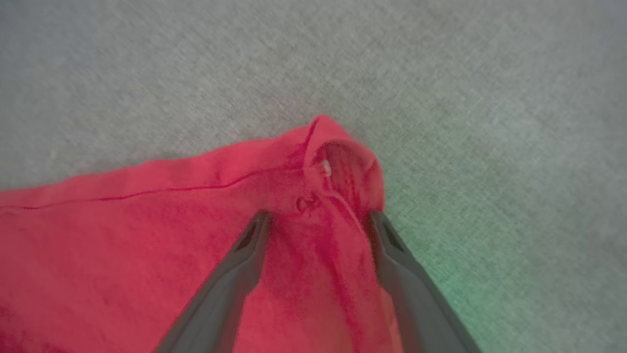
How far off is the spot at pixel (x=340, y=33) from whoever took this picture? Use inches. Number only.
4.0
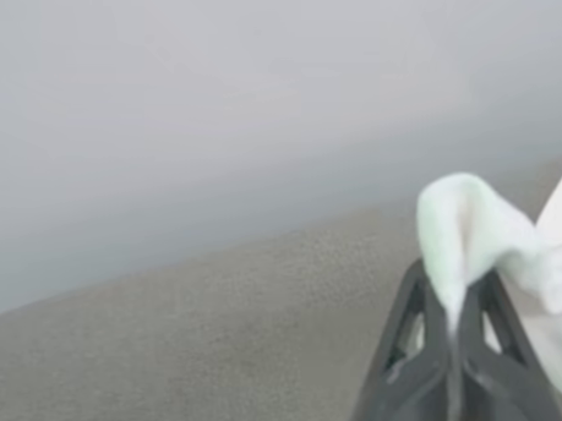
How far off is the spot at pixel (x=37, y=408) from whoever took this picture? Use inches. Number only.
16.1
